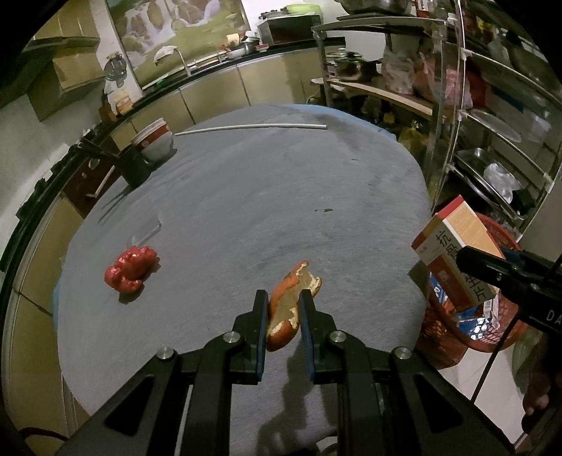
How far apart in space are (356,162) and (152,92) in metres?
2.102

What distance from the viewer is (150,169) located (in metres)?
0.497

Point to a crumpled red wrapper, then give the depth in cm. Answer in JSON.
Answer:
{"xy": [132, 268], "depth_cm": 24.7}

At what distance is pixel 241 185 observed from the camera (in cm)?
34.4

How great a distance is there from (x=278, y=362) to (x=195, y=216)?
9.88 inches

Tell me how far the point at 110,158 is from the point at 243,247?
47.5 centimetres

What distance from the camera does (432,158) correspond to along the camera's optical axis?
509 mm

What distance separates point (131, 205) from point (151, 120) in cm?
124.5

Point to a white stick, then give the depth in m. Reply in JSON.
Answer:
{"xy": [269, 126], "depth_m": 0.471}

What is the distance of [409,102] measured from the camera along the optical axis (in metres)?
0.498

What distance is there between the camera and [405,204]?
0.795ft

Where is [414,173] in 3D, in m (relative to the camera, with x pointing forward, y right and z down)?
(0.267, 0.200, -0.101)

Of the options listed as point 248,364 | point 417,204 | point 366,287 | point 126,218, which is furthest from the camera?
point 126,218

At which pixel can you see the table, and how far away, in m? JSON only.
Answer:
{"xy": [246, 196], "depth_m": 0.321}

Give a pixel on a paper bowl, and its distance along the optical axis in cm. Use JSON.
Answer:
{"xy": [153, 139], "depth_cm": 44.7}

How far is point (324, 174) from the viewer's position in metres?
0.313

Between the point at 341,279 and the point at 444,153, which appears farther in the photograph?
the point at 444,153

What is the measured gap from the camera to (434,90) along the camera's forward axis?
0.356m

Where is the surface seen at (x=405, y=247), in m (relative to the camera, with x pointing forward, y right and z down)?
(0.210, 0.138, 0.007)

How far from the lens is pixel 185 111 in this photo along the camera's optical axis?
1.234m

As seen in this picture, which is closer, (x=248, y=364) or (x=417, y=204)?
(x=248, y=364)
